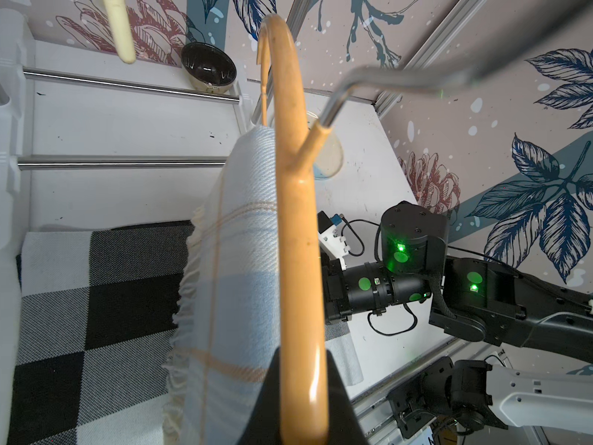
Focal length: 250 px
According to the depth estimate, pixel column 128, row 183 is 42.6 cm from the camera.
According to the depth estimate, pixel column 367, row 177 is 70.2 cm from the camera.
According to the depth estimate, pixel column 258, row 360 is 13.8 cm from the camera.
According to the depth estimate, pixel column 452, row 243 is 74.7 cm from the camera.
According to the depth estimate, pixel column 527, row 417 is 33.4 cm from the camera.
